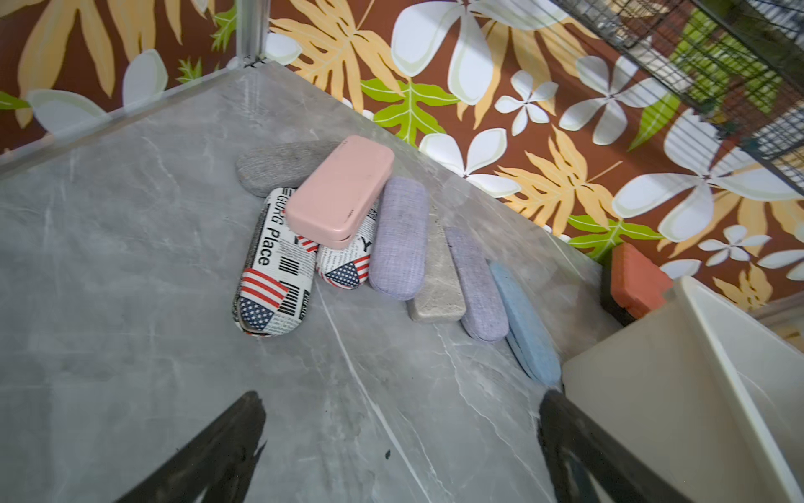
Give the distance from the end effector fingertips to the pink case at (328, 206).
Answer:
About 22 cm from the pink case at (328, 206).
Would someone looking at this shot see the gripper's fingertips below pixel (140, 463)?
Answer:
No.
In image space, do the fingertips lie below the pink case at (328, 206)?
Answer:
Yes.
